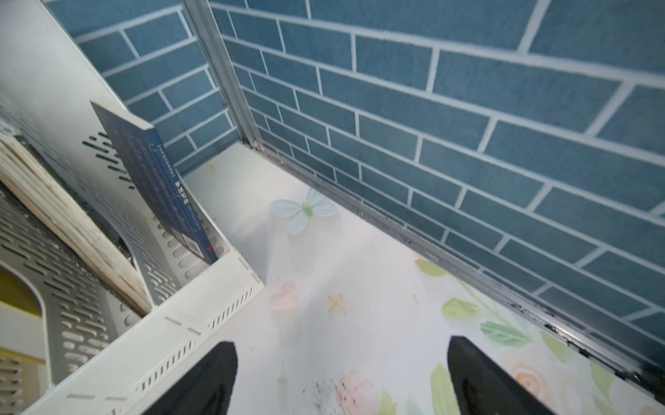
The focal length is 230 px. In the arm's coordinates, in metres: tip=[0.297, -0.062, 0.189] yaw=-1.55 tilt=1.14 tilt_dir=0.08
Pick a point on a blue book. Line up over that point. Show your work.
Blue book: at (132, 134)
Where the gripper would land: (358, 387)
Gap right in the image ≈ -0.202 m
Gap up in the image ≈ 0.177 m
Image right, in the arm's axes = (cos(yaw), sin(yaw)) = (cos(-1.55), sin(-1.55)) = (0.021, -1.000)
Image up, in the arm's axes = (-sin(yaw), cos(yaw)) = (1.000, 0.021)
Move = gap right * image right + gap up * image up = -0.202 * (0.021, -1.000) + 0.177 * (1.000, 0.021) = (0.173, 0.206) m
New position = tip + move = (0.297, -0.062) + (0.173, 0.206) = (0.470, 0.144) m
Length of the move = sqrt(0.173^2 + 0.206^2) = 0.269 m
Lined up before the move (within 0.02 m)? 0.269 >= 0.02, so no
